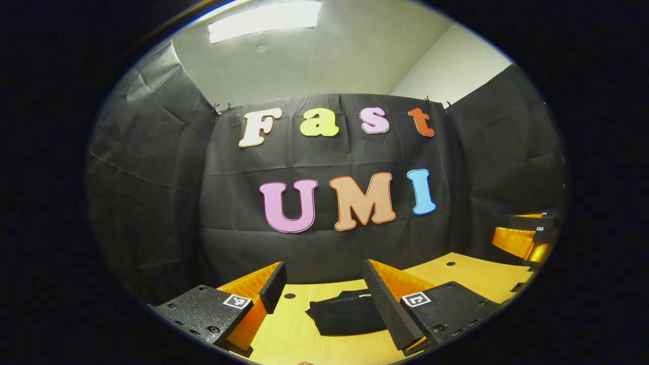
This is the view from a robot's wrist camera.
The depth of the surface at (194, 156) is 68.1 cm.
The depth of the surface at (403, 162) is 83.2 cm.
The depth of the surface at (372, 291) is 9.7 cm.
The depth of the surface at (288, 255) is 69.8 cm.
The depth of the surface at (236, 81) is 149.4 cm.
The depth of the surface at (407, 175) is 81.0 cm.
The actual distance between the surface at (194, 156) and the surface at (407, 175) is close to 120.9 cm.
